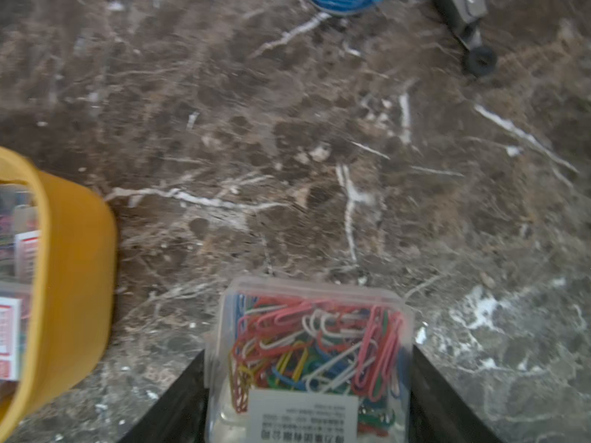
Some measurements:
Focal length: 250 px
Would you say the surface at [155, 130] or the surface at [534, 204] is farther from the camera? Farther: the surface at [155, 130]
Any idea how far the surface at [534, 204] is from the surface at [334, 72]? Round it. About 0.18 meters.
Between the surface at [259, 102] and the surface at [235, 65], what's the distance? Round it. Roughly 0.04 meters in a straight line.
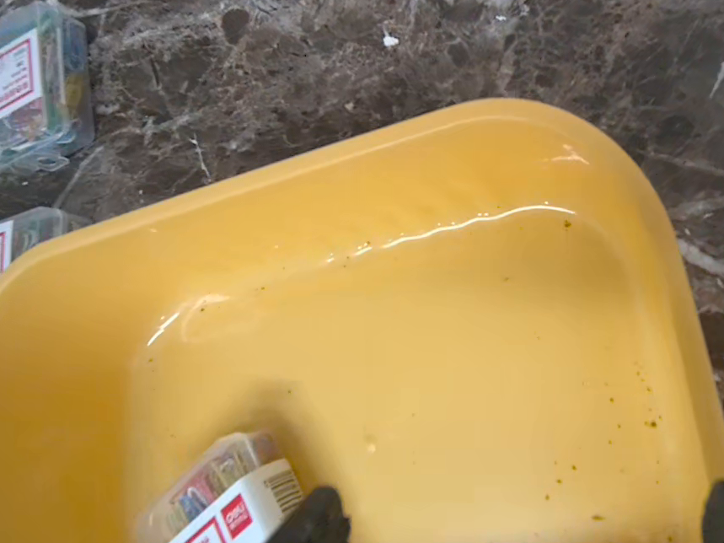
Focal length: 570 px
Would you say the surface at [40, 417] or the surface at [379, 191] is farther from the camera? Farther: the surface at [40, 417]
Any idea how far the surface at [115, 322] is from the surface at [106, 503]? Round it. About 0.07 meters.
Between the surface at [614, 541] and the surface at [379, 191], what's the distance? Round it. Roughly 0.13 meters in a straight line.
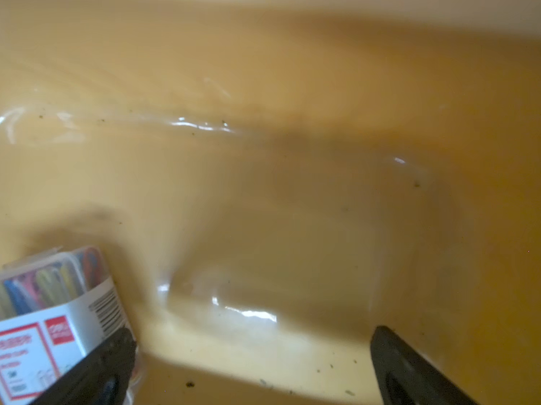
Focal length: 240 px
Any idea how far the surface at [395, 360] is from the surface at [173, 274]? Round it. About 0.09 meters.
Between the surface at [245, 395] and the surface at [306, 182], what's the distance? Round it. Roughly 0.10 meters in a straight line.
